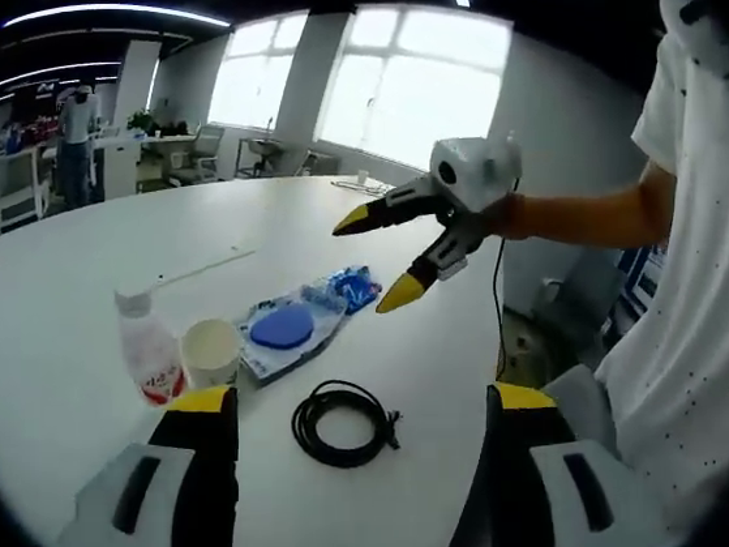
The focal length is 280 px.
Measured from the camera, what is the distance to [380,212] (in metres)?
0.293

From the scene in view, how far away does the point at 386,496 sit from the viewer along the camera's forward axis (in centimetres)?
21.7

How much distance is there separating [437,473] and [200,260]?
56.0 cm

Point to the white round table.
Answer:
(56,272)

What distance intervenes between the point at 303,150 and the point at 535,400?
1.748 metres

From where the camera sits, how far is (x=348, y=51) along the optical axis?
7.478 feet

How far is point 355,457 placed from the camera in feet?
0.811

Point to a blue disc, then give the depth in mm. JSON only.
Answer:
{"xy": [288, 329], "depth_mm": 395}

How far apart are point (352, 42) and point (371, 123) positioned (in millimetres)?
1070

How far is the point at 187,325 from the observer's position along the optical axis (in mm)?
346

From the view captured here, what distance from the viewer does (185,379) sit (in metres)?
0.204

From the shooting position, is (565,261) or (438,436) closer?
(438,436)

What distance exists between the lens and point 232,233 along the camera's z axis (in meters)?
0.648

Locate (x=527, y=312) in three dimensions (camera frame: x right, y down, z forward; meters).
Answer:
(1.562, 0.380, 2.281)

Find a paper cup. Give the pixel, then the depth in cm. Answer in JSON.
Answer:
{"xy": [211, 350], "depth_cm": 24.3}

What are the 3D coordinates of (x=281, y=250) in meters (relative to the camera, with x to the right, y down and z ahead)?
(-0.201, -0.056, 0.637)

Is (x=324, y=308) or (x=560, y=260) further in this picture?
(x=560, y=260)

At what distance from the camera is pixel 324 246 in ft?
2.368

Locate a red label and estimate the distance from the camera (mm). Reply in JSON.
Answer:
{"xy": [162, 385], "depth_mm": 172}

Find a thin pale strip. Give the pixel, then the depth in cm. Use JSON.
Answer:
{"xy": [204, 268], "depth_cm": 48.1}

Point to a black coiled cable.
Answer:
(343, 422)

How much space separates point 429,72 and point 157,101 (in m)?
5.963

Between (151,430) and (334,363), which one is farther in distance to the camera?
(334,363)
